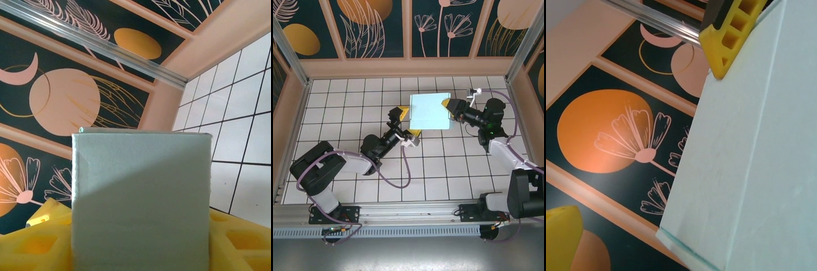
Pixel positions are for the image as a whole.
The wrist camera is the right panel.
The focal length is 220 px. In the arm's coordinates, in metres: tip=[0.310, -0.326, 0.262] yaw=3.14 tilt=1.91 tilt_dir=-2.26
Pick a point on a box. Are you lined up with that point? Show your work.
Box: at (763, 141)
Where the gripper would land if lowered straight down: (716, 232)
Gap right in the picture ≈ 0.039 m
Gap up in the picture ≈ -0.015 m, after correcting for the viewing angle (in raw pixels, the point is above the landing spot)
Picture right, in the arm's axes = (cos(yaw), sin(yaw)) = (cos(3.14), sin(3.14)) = (-1.000, 0.002)
Picture up, in the arm's axes = (-sin(yaw), cos(yaw)) = (-0.002, -1.000)
Move = gap right × picture right + gap up × picture up = 0.039 × (-1.000, 0.002) + (-0.015) × (-0.002, -1.000) = (-0.039, 0.015) m
Goal = tip + move = (0.310, -0.326) + (-0.039, 0.015) = (0.271, -0.311) m
Distance to move = √((-0.039)² + 0.015²) = 0.042 m
Lined up (within 0.02 m)? 0.042 ≥ 0.02, so no
